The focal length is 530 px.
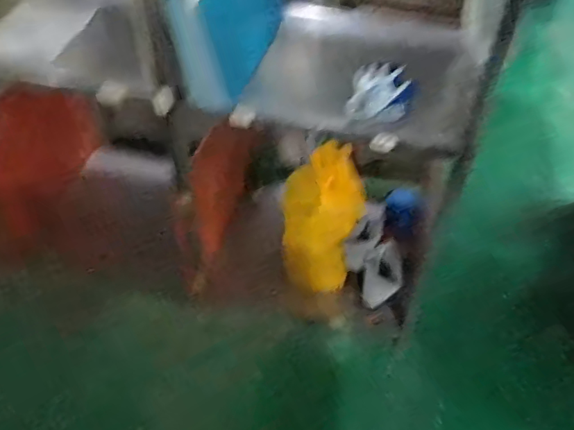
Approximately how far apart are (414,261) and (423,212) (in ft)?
1.096

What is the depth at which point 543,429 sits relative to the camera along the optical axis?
1542mm

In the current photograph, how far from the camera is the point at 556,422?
1.514 metres

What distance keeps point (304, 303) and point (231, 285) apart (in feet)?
0.962

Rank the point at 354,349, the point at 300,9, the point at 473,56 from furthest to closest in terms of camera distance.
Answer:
the point at 354,349, the point at 300,9, the point at 473,56

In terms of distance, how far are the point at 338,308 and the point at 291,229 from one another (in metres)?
0.315

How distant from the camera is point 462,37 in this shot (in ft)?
4.747

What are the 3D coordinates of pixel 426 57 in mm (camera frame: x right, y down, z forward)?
(437, -494, 1634)

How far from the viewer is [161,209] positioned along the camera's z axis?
2.225 m

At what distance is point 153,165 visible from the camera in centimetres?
214.5

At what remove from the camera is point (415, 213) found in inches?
79.66

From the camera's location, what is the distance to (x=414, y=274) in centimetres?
228.9

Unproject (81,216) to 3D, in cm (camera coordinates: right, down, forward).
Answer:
(-81.0, 0.4, 215.5)

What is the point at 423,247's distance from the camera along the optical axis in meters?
2.206

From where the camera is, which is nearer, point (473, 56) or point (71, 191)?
point (473, 56)

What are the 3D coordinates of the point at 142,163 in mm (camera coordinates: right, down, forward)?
(-568, -204, 2138)

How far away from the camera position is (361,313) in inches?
67.88

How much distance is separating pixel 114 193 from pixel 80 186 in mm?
125

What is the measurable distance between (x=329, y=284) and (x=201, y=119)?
75.9cm

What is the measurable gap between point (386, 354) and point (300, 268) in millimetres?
404

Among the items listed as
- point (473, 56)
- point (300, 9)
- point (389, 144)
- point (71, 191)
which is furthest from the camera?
point (71, 191)

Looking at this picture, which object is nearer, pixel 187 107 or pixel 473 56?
pixel 187 107

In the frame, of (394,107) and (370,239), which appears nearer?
(394,107)
